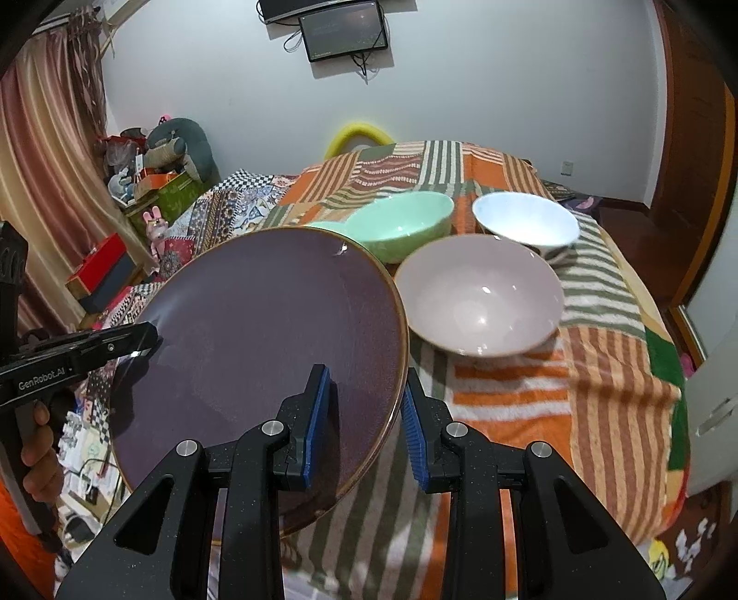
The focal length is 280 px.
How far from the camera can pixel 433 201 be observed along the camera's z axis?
1.198 feet

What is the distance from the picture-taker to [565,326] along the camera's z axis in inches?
8.98

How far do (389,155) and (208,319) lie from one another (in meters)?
0.721

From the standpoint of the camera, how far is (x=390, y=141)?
135.7 cm

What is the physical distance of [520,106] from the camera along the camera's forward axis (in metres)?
1.083

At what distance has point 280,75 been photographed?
1.107 metres

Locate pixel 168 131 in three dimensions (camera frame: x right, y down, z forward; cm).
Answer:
(-117.5, -107.1, 119.8)

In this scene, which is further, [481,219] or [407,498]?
[481,219]

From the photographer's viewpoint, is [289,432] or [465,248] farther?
[465,248]

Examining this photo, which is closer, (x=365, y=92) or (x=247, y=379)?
(x=247, y=379)

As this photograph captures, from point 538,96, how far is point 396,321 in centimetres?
174.1

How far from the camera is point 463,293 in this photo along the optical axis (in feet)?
0.941

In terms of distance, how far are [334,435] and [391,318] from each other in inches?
2.19

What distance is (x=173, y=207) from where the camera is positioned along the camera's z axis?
4.138 ft

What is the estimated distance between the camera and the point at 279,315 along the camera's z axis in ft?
0.518

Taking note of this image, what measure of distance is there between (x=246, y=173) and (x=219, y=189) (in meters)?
0.132

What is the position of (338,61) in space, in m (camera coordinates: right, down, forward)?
(-0.112, -1.249, 1.049)

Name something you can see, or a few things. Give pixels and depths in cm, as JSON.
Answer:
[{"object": "pale pink bowl", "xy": [480, 300], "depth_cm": 27.9}]
